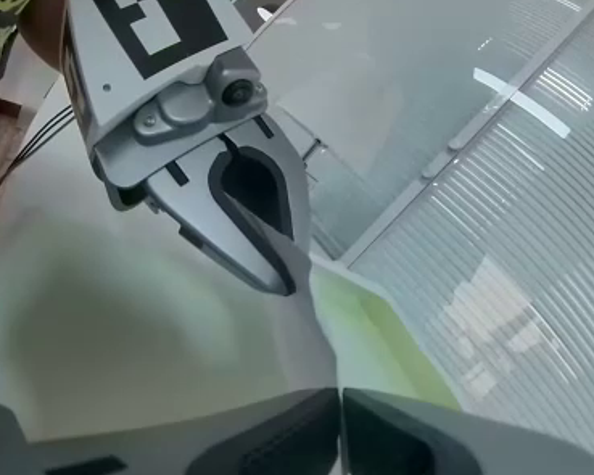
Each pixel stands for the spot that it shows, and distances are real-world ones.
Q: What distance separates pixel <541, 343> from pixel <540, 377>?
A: approximately 7.6cm
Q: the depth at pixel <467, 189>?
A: approximately 45.0cm
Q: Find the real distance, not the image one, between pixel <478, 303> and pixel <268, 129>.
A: approximately 50.6cm
